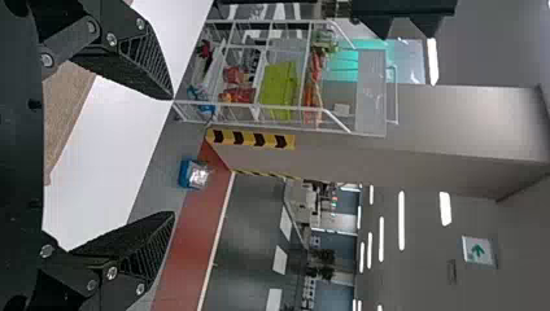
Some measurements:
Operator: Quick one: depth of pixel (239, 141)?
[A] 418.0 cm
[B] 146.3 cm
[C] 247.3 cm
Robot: [C]
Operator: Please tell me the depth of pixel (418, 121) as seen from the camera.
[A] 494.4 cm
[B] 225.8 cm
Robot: [B]
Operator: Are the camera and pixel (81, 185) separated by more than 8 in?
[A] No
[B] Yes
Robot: [B]
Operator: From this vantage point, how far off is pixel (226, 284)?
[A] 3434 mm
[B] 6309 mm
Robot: [A]
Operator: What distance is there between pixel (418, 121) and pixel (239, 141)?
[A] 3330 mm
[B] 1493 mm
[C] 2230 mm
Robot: [B]
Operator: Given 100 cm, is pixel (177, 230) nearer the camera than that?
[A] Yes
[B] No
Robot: [B]
